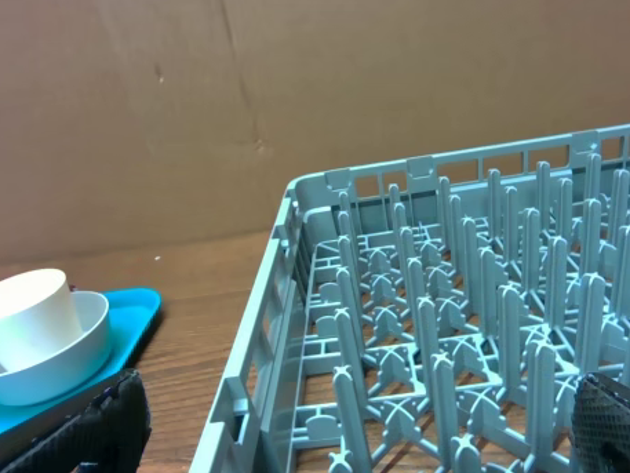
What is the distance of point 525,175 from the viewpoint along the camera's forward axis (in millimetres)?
482

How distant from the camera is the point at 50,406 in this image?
1.306 feet

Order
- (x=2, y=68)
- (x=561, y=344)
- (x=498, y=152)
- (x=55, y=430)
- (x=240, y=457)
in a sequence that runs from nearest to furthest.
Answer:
(x=55, y=430)
(x=240, y=457)
(x=561, y=344)
(x=498, y=152)
(x=2, y=68)

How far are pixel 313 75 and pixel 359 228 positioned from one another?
200 millimetres

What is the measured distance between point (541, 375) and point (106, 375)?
35.6 centimetres

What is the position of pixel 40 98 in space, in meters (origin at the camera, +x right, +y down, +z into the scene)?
(-0.351, -0.178, 0.607)

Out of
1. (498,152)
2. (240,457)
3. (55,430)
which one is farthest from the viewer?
(498,152)

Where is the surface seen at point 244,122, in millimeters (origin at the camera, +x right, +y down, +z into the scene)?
(-90, -149, 592)

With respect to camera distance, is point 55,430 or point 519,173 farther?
point 519,173

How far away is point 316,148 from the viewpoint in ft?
1.965

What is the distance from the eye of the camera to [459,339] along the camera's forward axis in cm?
34.5

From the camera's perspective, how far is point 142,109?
23.57 inches

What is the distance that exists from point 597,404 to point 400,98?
0.523 metres

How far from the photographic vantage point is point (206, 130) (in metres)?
0.603

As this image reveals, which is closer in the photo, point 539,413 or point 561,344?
point 539,413

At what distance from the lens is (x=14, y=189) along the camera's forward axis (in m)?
0.674

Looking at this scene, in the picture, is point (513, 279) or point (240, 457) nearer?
point (240, 457)

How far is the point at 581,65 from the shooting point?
51.5 cm

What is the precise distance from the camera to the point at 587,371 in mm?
283

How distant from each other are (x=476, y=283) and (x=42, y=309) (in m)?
0.365

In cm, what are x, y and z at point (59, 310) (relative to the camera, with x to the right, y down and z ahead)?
(-21.1, 6.2, 39.4)

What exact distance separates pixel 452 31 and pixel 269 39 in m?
0.220

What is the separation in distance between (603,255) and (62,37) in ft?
2.115
